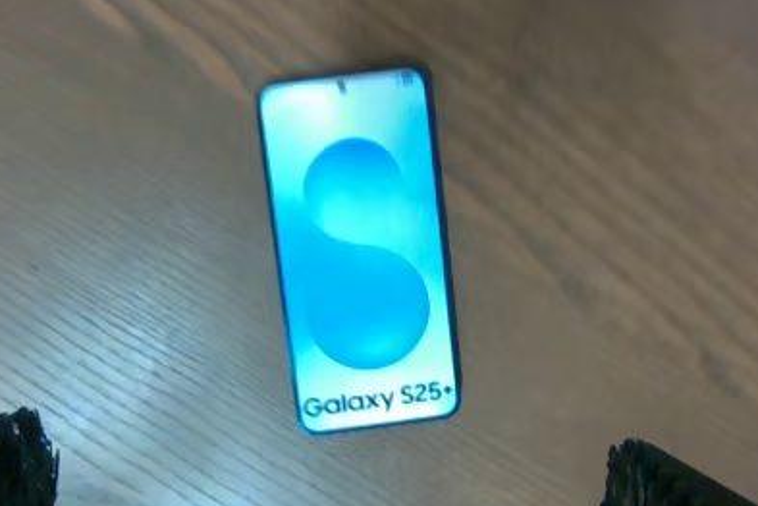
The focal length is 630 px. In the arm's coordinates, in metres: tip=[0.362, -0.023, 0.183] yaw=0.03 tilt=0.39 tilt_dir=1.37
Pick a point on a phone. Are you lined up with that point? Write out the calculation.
Phone: pixel (348, 124)
Where the gripper would land: (288, 295)
Gap right in the picture ≈ 0.024 m
Gap up in the picture ≈ 0.075 m
Picture right, in the arm's axes = (cos(yaw), sin(yaw)) = (cos(0.03), sin(0.03)) = (1.000, 0.030)
Picture up, in the arm's axes = (-sin(yaw), cos(yaw)) = (-0.030, 1.000)
Move = gap right × picture right + gap up × picture up = 0.024 × (1.000, 0.030) + 0.075 × (-0.030, 1.000) = (0.022, 0.076) m
New position = tip + move = (0.362, -0.023) + (0.022, 0.076) = (0.384, 0.053) m
Length of the move = √(0.022² + 0.076²) = 0.079 m
Lined up (within 0.02 m)? 0.079 ≥ 0.02, so no
